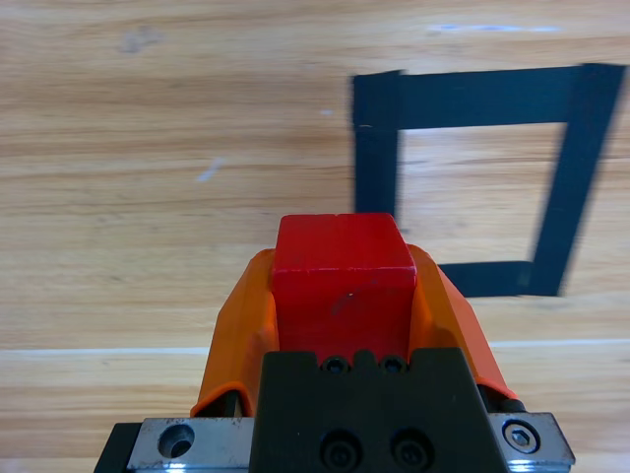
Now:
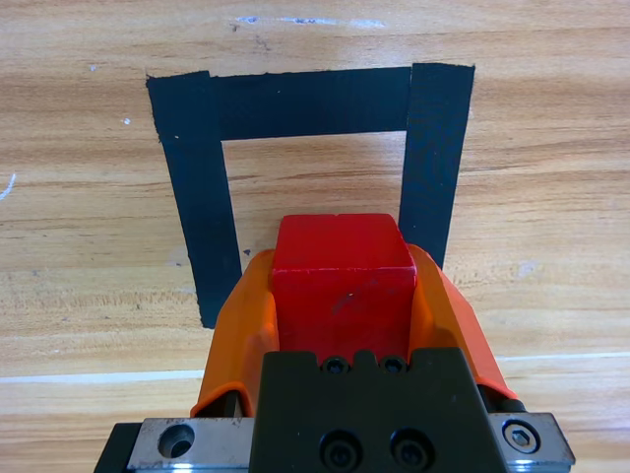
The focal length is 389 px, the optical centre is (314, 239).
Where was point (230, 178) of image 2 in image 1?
[403, 163]
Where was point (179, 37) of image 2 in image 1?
[385, 42]
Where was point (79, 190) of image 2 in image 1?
[270, 172]
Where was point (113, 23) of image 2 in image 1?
[333, 30]
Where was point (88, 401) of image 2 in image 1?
hidden
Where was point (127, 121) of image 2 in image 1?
[326, 112]
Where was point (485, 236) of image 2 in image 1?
[619, 218]
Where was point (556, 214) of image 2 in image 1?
out of view
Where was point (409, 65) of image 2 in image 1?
[574, 65]
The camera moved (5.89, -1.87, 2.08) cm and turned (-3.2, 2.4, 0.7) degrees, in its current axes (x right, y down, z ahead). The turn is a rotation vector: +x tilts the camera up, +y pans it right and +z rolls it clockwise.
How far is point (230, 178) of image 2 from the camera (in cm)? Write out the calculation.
In image 1: (403, 163)
Lens distortion: small
Without the rotation = (403, 163) rotated by (3.2, -2.4, -0.7) degrees = (386, 140)
Parallax in x = 386 - 230 = 156 px
Pixels from centre = 386 - 314 = 72 px
Depth = (focal length * move right - pixels from centre * move ahead) / parallax = (389 * 5.89 - 72 * 2.08) / 156 = (2291.21 - 149.76) / 156 = 2141.45 / 156 = 13.7 cm
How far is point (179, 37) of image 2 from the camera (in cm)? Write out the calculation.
In image 1: (385, 42)
Lens distortion: small
Without the rotation = (385, 42) rotated by (3.2, -2.4, -0.7) degrees = (368, 15)
Parallax in x = 368 - 179 = 189 px
Pixels from centre = 368 - 314 = 54 px
Depth = (focal length * move right - pixels from centre * move ahead) / parallax = (389 * 5.89 - 54 * 2.08) / 189 = (2291.21 - 112.32) / 189 = 2178.89 / 189 = 11.5 cm
